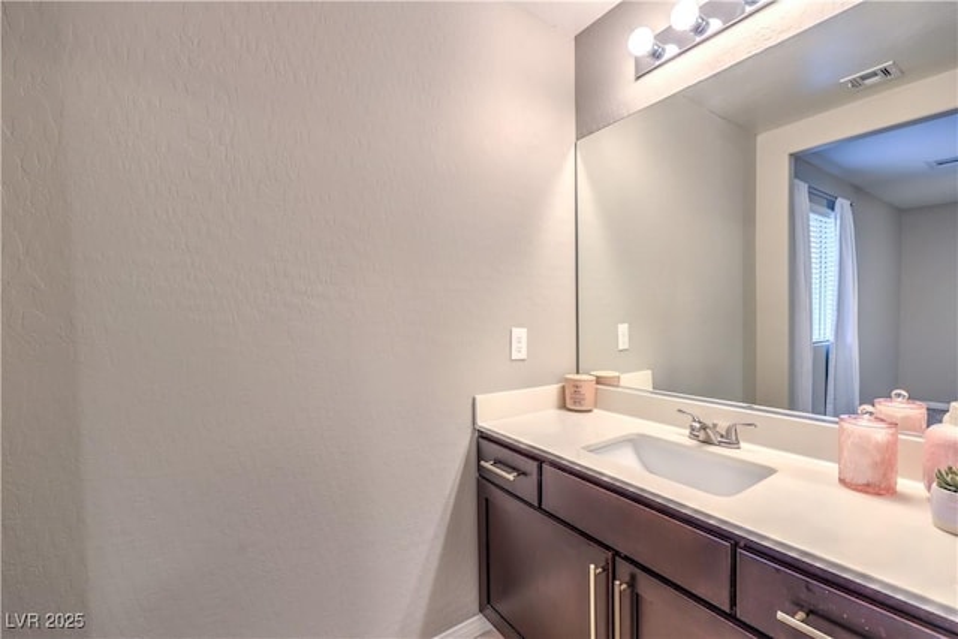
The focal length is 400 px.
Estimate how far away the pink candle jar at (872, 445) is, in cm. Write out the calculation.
Edge pixels: (868, 405), (868, 494)
Physical size ≈ 20.1 cm
Size in the image = 494 − 405 = 89 px
Distance from the camera = focal length × physical size ÷ size in the image = 400 × 20.1 ÷ 89 = 90.3 cm
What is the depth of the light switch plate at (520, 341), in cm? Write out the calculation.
Edge pixels: (519, 327), (518, 360)
Physical size ≈ 13.7 cm
Size in the image = √((519 − 518)² + (360 − 327)²) = 33 px
Distance from the camera = focal length × physical size ÷ size in the image = 400 × 13.7 ÷ 33 = 166.1 cm
